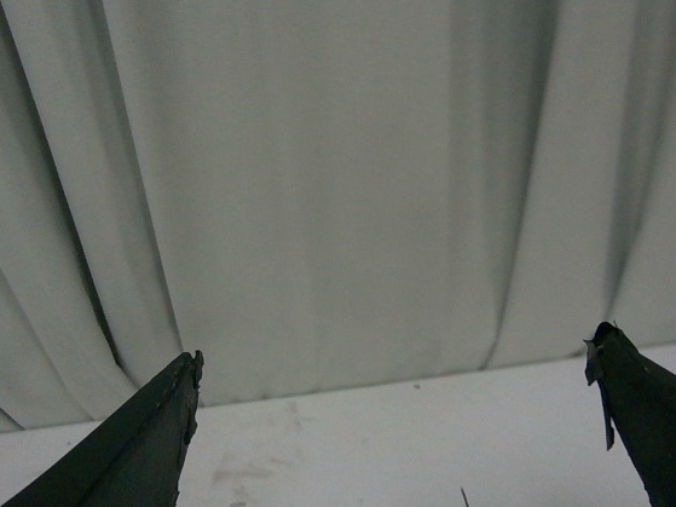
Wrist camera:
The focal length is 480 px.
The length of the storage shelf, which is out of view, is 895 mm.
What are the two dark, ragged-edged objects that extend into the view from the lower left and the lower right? They appear to be the fingers of the gripper, covered in a dark, worn material.
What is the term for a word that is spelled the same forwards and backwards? A palindrome
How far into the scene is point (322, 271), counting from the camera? around 18.0 in
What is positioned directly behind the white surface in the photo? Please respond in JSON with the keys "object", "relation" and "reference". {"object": "grey curtain", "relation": "behind", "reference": "white surface"}
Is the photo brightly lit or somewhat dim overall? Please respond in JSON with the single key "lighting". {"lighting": "somewhat dim"}
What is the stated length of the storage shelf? The stated length of the storage shelf is 895 mm.
